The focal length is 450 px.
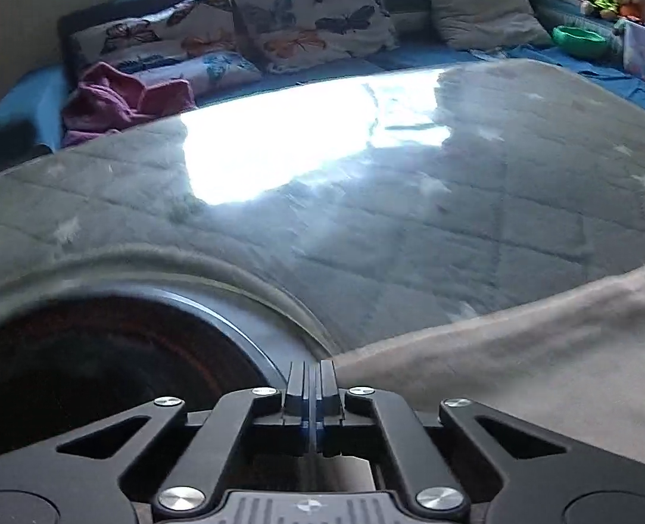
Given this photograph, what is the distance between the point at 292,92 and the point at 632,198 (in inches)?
12.95

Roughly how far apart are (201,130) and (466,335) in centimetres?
29.2

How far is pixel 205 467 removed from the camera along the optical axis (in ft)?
0.228

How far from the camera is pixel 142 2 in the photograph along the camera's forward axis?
1368 mm

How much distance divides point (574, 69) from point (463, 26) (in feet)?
1.803

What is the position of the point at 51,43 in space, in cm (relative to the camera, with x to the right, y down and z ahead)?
(-107.7, -87.6, 136.8)

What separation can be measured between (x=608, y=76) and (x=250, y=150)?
1803 mm

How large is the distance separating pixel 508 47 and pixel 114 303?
201.0 cm

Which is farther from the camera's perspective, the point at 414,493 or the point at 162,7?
the point at 162,7

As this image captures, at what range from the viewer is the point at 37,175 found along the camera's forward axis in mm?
341

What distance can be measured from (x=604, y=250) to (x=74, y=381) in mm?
300

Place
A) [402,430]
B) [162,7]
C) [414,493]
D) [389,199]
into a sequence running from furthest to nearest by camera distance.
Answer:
[162,7] → [389,199] → [402,430] → [414,493]

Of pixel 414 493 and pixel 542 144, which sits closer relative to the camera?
pixel 414 493

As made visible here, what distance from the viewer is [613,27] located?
1525mm

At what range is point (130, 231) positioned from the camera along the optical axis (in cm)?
26.6

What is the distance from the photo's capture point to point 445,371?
173 millimetres

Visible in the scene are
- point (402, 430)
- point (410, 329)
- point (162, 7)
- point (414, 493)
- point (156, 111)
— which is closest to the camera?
point (414, 493)

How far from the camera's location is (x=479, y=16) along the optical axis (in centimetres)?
175.1

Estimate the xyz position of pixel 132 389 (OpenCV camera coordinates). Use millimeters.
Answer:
(-85, 58, 181)

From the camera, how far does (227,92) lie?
1.360 meters

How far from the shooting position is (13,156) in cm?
85.5

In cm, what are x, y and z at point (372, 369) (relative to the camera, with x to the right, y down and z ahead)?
(2.0, 4.3, 17.4)

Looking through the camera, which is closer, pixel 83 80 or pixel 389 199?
pixel 389 199
